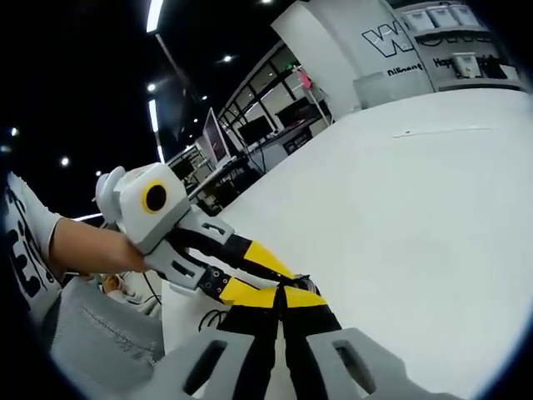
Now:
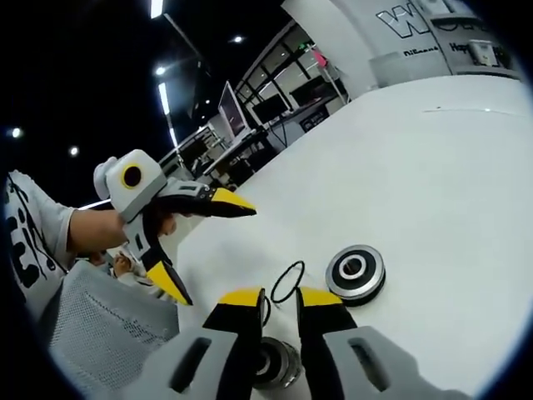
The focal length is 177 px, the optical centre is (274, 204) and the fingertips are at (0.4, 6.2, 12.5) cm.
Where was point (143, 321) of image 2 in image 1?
[133, 335]
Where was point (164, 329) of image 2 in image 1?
[153, 342]
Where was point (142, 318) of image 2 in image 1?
[133, 332]
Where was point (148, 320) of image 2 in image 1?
[138, 334]
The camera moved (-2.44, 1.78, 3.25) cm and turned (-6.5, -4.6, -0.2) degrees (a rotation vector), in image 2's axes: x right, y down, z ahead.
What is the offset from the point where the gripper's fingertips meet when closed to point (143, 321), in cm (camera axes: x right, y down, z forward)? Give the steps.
Match in image 1: (133, 335)
Lens distortion: too large to triangulate
Depth ≈ 15.0 cm
Right of the camera ≈ -17.9 cm
Down from the camera ≈ 15.9 cm
Offset = (right, down, depth) - fingertips = (-17.9, 15.9, 15.0) - (0.4, 6.2, 12.5) = (-18.3, 9.7, 2.5) cm
Between the fingers? no
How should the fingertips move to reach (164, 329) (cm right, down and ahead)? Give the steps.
Match in image 1: (153, 342)
Lens distortion: too large to triangulate
Depth ≈ 16.2 cm
Right of the camera ≈ -15.2 cm
Down from the camera ≈ 17.2 cm
Offset = (right, down, depth) - fingertips = (-15.2, 17.2, 16.2) - (0.4, 6.2, 12.5) = (-15.6, 11.0, 3.7) cm
Between the fingers? no
